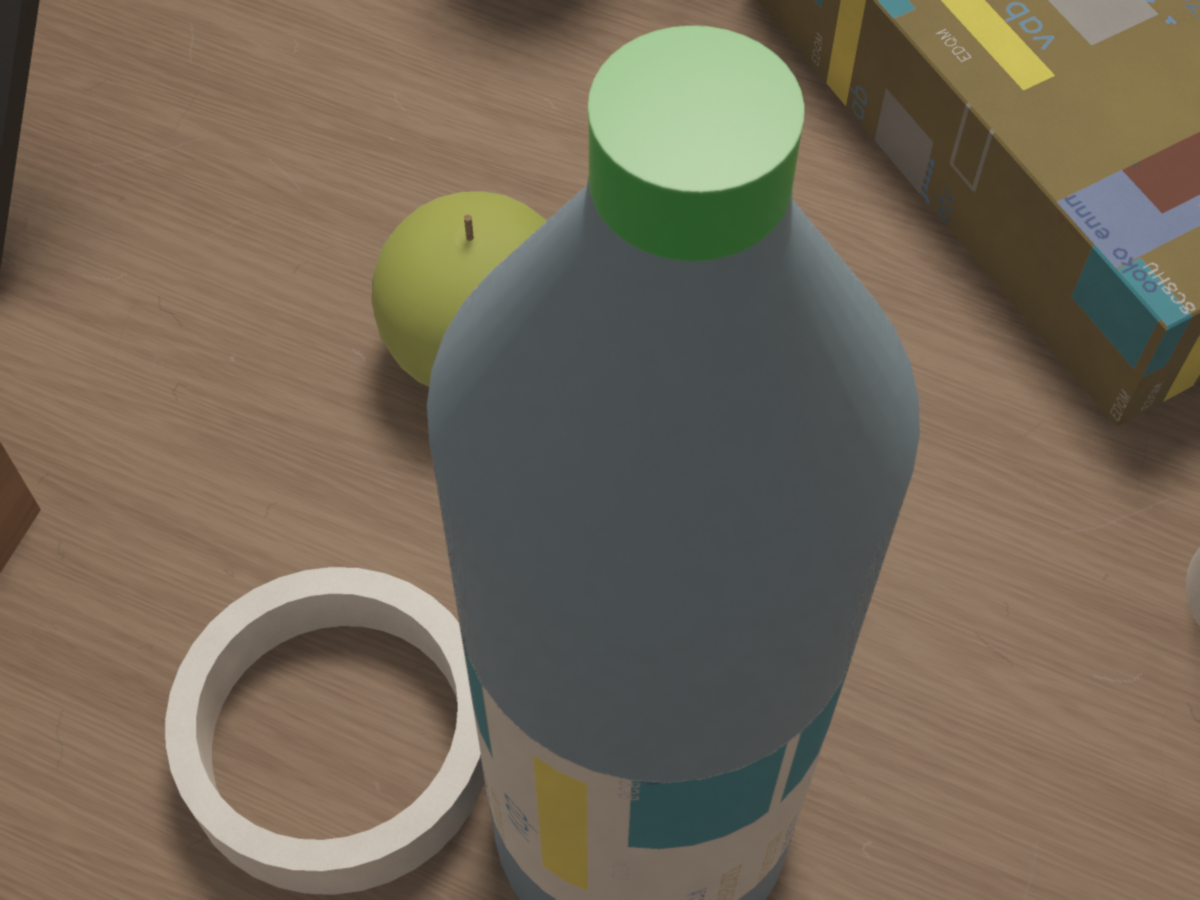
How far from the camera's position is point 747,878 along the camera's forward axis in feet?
1.446

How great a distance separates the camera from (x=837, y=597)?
0.979 feet

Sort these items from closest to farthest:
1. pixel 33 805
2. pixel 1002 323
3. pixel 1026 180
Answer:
pixel 33 805
pixel 1026 180
pixel 1002 323

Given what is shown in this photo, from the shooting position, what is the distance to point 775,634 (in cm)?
29.5

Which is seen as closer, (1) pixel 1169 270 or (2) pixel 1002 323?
(1) pixel 1169 270

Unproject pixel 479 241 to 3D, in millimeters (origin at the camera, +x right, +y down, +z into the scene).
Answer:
(-38, -65, 534)

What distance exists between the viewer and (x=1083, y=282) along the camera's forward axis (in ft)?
1.812

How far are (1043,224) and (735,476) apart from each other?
12.73 inches

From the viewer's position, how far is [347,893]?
49.5 cm

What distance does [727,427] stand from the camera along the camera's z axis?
0.264 metres

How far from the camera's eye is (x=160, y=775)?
1.682 ft

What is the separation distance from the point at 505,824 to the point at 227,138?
0.310m

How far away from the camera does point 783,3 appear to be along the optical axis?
65.1 cm

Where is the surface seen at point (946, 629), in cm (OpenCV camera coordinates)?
(10.9, 5.6, 53.7)

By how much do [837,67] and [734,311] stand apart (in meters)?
0.406

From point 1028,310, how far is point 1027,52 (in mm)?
87

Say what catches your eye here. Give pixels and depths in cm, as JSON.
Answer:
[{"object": "bottle", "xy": [667, 489], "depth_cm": 27.0}]

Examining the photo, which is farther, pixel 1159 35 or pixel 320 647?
pixel 1159 35
